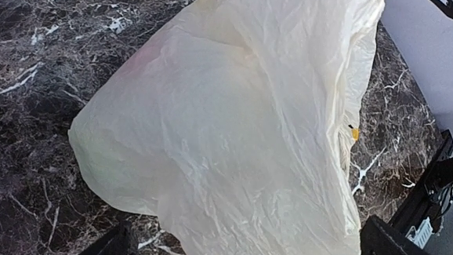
Question: On which side of the gripper does the plastic bag at (218, 132) appear in the picture, right or left?
Answer: Left

Question: Hey, if I nudge the gripper 10cm forward, are the fingertips going to end up short of the plastic bag at (218, 132)? (yes/no)
Answer: No

